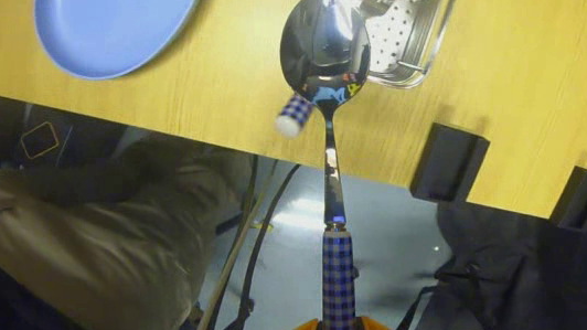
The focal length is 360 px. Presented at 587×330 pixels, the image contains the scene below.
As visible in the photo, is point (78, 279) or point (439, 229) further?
point (439, 229)

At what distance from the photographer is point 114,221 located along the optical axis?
39.6 cm

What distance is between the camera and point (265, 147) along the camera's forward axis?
13.11 inches

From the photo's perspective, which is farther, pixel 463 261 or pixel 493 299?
pixel 463 261

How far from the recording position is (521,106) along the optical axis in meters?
0.284

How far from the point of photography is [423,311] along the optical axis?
4.082ft

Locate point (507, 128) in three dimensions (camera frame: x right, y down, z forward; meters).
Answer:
(0.197, -0.042, 0.295)

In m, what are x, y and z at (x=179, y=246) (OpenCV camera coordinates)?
(-0.153, 0.120, 0.451)

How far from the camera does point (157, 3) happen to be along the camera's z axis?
28.9 centimetres

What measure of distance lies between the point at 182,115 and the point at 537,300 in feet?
3.604

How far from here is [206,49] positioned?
30.8cm

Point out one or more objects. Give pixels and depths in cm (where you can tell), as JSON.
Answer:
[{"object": "spoon", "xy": [328, 100]}, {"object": "cutlery holder", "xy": [397, 11], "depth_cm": 27.1}]

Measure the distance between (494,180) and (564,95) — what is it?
0.404 feet

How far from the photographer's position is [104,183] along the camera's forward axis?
1.718 ft

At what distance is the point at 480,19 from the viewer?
0.866ft

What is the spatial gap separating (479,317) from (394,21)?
1084 millimetres

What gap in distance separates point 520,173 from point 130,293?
1.378 feet

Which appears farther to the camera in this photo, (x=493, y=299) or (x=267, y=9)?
(x=493, y=299)
